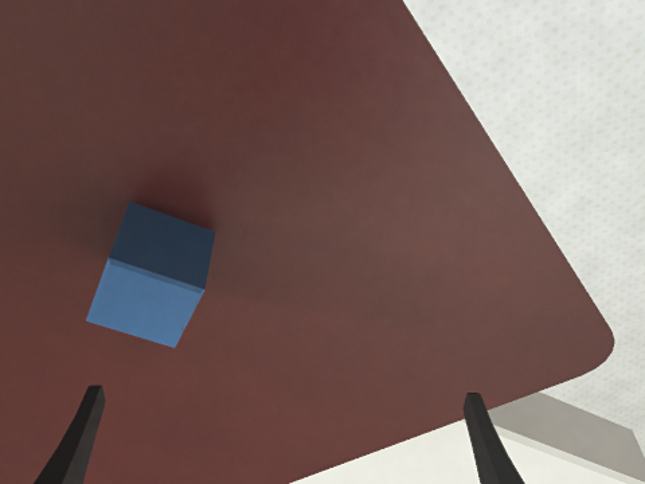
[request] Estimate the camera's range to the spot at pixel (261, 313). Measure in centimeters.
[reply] 18.1
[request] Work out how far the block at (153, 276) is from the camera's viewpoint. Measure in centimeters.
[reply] 14.0
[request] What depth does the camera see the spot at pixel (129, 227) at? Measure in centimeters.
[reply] 14.7
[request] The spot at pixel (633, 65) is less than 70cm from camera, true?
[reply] No.
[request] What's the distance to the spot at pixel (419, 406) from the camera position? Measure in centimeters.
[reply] 21.0
